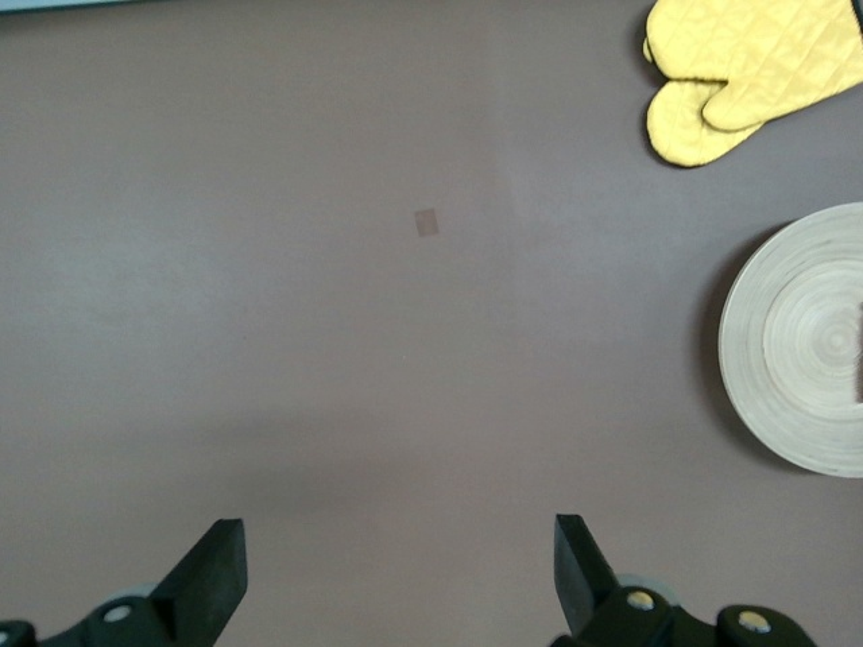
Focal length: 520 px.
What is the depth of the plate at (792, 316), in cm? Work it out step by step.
Physical size: about 26.0 cm
Edge pixels: (790, 224), (790, 461)
Size in the image = 461 - 224 = 237 px
Depth = focal length * physical size / size in the image = 520 * 26.0 / 237 = 57.0 cm
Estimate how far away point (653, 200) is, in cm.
59.9
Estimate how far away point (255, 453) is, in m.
0.620
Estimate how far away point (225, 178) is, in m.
0.607
